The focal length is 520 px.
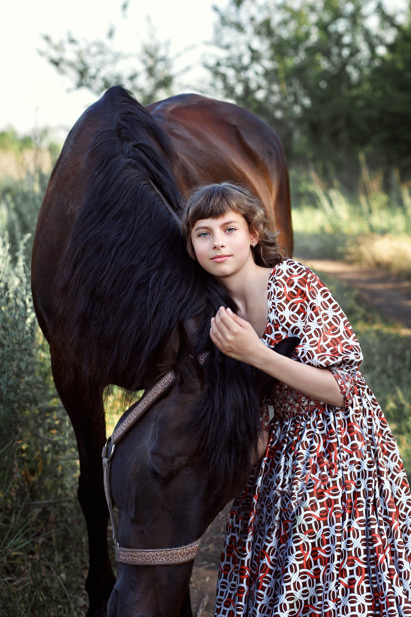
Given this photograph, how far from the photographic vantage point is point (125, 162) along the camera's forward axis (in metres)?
1.81

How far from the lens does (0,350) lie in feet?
7.45

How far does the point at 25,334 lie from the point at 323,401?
55.6 inches

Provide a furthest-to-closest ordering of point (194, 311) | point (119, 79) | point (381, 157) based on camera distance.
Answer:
point (381, 157), point (119, 79), point (194, 311)

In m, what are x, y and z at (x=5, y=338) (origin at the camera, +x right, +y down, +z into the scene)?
(-0.90, 0.14, 2.34)

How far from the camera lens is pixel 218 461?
1.21 m

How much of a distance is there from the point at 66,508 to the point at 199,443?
5.38ft

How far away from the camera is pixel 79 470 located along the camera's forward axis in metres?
2.74

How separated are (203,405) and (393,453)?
72 cm

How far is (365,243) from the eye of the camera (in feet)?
26.2

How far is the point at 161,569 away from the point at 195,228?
0.89 m

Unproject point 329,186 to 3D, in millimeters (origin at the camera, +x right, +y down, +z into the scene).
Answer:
(3509, -3461, 14734)

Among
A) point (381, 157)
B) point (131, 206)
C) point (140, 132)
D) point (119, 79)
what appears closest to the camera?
point (131, 206)

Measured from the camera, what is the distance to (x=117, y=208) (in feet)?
5.52

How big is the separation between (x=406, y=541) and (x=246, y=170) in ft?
8.64

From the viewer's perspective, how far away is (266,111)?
1730cm

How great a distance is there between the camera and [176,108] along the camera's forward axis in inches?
140

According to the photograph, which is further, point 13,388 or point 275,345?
point 13,388

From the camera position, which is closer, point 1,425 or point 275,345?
point 275,345

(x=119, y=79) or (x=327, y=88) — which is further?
(x=327, y=88)

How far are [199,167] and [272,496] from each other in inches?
78.0

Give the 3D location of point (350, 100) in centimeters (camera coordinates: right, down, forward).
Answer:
(449, -642, 1605)

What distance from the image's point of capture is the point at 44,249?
2104 millimetres
